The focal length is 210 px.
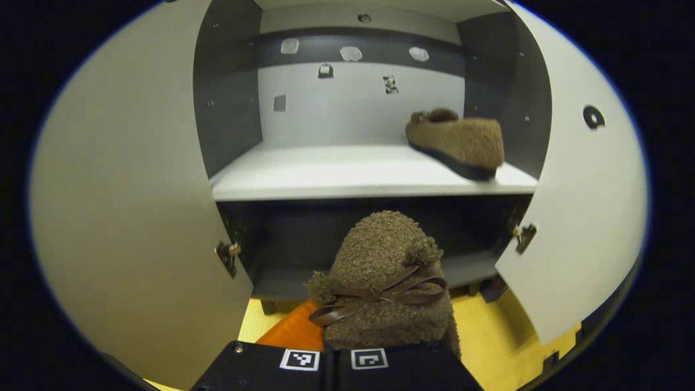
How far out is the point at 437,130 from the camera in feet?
0.841

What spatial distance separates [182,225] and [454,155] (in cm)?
31.1

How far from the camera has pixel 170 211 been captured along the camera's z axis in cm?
13.4

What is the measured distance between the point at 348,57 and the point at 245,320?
0.687 meters

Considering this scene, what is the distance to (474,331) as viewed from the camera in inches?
11.22

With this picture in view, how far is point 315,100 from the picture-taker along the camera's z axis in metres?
0.417

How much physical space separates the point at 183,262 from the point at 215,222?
0.251 feet

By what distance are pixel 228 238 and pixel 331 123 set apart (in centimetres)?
34.9

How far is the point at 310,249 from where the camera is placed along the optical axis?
385mm

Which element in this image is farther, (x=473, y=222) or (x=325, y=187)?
(x=473, y=222)

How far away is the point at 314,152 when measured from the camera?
1.135ft

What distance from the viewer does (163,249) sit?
0.387 ft

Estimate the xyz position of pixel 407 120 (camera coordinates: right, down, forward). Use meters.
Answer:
(0.142, -0.201, 0.449)

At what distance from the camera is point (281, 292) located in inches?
11.47

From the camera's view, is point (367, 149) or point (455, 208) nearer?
point (367, 149)

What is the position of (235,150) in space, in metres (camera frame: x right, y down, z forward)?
(-0.185, -0.087, 0.303)

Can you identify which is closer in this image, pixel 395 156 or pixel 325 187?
pixel 325 187

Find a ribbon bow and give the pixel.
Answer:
(373, 295)
